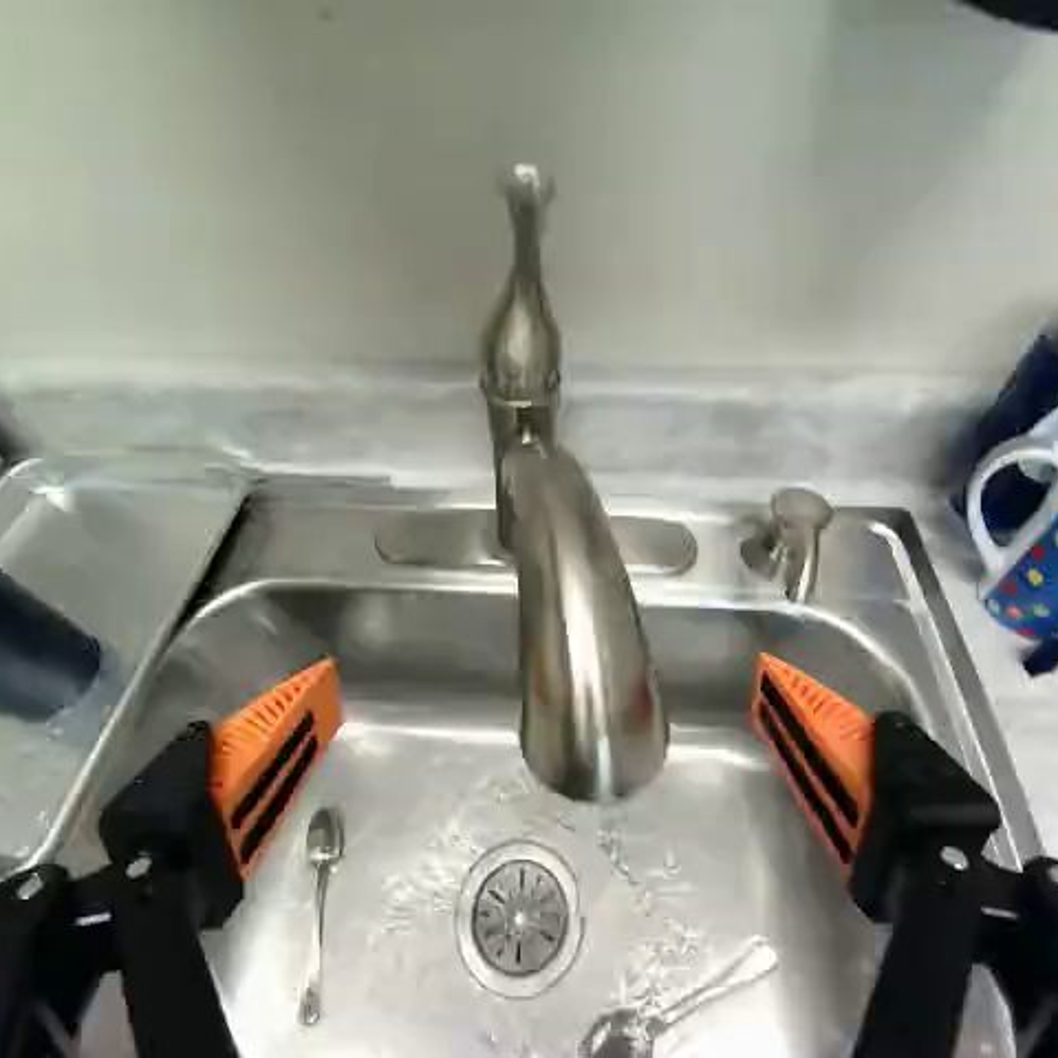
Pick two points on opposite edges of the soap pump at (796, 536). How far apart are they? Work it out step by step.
Actual span ~ 7.3 cm
Edges: (767, 579), (822, 499)
Span in pixels = sqrt((822 - 767)**2 + (579 - 499)**2) = 97 px
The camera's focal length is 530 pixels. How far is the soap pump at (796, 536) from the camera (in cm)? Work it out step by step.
Distance = focal length * actual span / span in pixels = 530 * 7.3 / 97 = 39.9 cm
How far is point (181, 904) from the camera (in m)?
0.098
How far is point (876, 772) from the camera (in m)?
0.117
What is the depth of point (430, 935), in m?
0.461
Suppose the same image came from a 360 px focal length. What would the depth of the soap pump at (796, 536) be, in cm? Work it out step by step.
Distance = focal length * actual span / span in pixels = 360 * 7.3 / 97 = 27.1 cm
